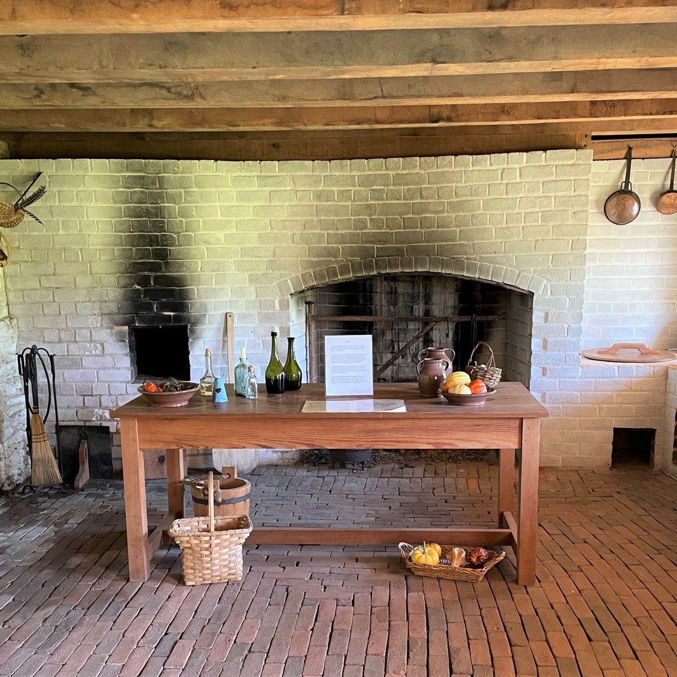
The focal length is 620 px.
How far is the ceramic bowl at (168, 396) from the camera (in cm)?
330.9
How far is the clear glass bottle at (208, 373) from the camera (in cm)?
352.7
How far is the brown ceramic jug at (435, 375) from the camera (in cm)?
354.1
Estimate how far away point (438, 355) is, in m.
3.64
